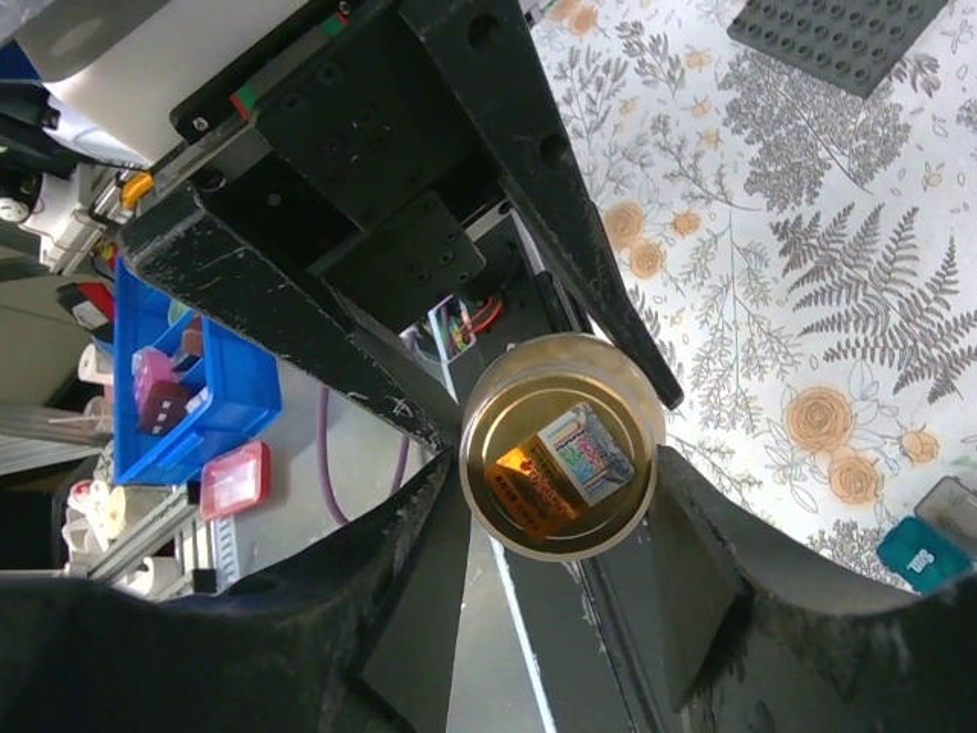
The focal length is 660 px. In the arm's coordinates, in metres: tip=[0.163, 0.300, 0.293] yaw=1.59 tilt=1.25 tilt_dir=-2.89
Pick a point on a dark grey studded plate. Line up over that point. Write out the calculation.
Dark grey studded plate: pixel (841, 38)
Spot straight below the gripper: (559, 455)
Error right in the image ≈ 0.036 m
Error up in the image ≈ 0.318 m
Image right, in the arm's axes = (cos(yaw), sin(yaw)) = (cos(1.59), sin(1.59)) = (-0.019, 1.000)
Image up, in the arm's axes = (-sin(yaw), cos(yaw)) = (-1.000, -0.019)
Move = error right × image right + error up × image up = 0.036 × (-0.019, 1.000) + 0.318 × (-1.000, -0.019) = (-0.319, 0.030) m
Goal = tip + move = (0.163, 0.300) + (-0.319, 0.030) = (-0.156, 0.330) m
Distance to move = √((-0.319)² + 0.030²) = 0.320 m
Already lined up (within 0.02 m)? 0.320 ≥ 0.02, so no
